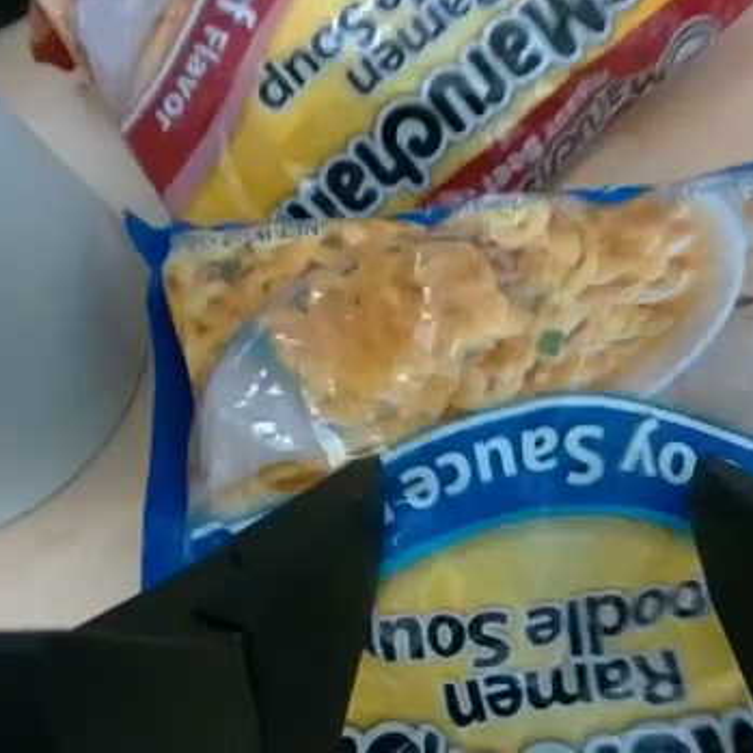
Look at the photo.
Query: If the photo were rotated 90 degrees clockwise, which would be further left: the orange packet @ [402, 74] or the blue-and-yellow noodle packet @ [555, 495]?
Result: the blue-and-yellow noodle packet
Query: To swap the places of the orange packet @ [402, 74] and the blue-and-yellow noodle packet @ [555, 495], which way in the image must the blue-and-yellow noodle packet @ [555, 495] move, left or right?
Result: left
Query: In which direction, rightward or leftward from the camera, would a sideways sweep of the blue-and-yellow noodle packet @ [555, 495] bring it into contact with the orange packet @ [402, 74]?
Result: leftward
